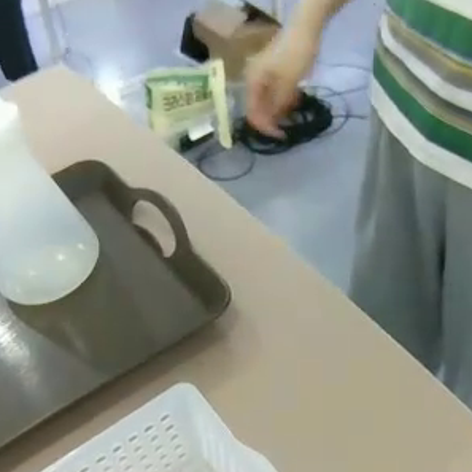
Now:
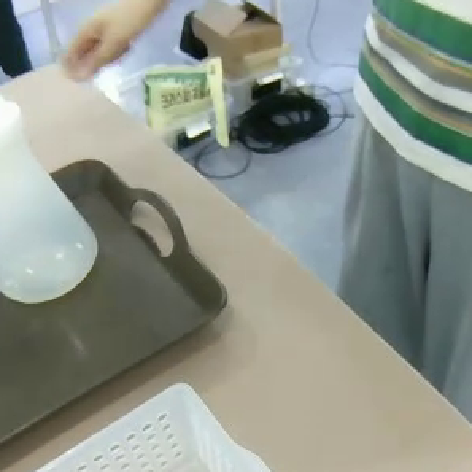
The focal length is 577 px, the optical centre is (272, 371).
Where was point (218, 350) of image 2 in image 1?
[222, 349]
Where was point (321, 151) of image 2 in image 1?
[324, 152]
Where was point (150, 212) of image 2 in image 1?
[152, 211]
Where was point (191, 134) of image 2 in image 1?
[194, 136]
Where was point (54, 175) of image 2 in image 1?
[55, 176]
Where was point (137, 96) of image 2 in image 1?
[138, 99]
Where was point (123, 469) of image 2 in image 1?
[126, 471]
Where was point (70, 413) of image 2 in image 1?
[73, 416]
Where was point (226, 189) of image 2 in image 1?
[230, 191]
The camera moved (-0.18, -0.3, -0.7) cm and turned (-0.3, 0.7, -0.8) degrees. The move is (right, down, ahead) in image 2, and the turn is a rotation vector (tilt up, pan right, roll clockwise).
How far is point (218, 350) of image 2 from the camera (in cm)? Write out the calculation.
In image 1: (222, 349)
Lens distortion: small
Without the rotation = (222, 349) rotated by (0.3, -0.7, 0.8) degrees = (215, 345)
Parallax in y = 345 - 350 = -5 px, too small to triangulate
Depth by eye ≈ 46.3 cm
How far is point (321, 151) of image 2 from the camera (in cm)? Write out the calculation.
In image 1: (324, 152)
Lens distortion: too large to triangulate
Depth by eye ≈ 202.7 cm
